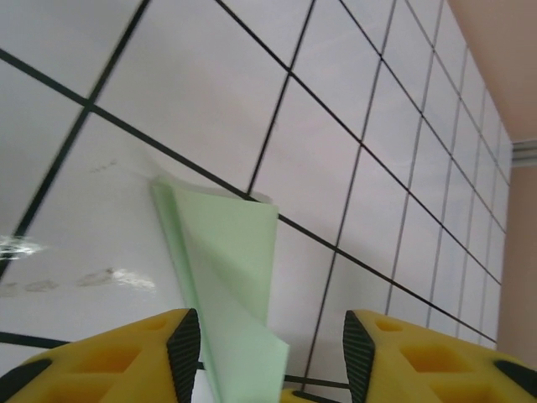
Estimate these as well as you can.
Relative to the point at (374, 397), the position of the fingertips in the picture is higher.
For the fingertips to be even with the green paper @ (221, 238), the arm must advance 9.6 cm.
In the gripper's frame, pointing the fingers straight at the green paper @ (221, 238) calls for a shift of 2.9 cm to the left and 3.3 cm down.
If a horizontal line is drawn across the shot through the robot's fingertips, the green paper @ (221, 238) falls above it.
